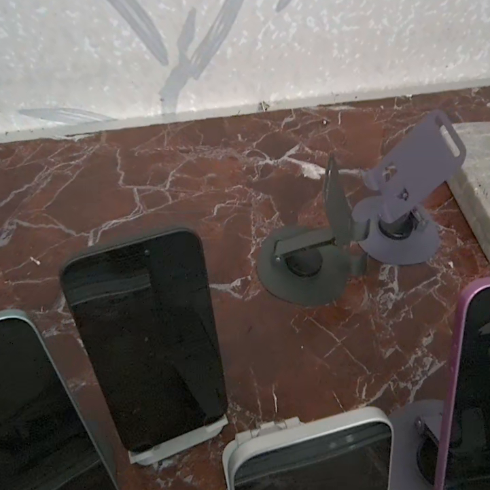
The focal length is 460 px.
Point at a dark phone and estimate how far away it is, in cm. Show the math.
Position in the image: (138, 284)
Opposite edges: (88, 357), (214, 326)
Span in pixels = √((214 - 88)² + (357 - 326)²) = 130 px
Physical span ≈ 7.1 cm
Distance = focal length · physical span / span in pixels = 460 · 7.1 / 130 = 25.1 cm
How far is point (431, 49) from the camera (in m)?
0.590
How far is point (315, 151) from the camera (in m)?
0.504
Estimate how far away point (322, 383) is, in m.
0.353
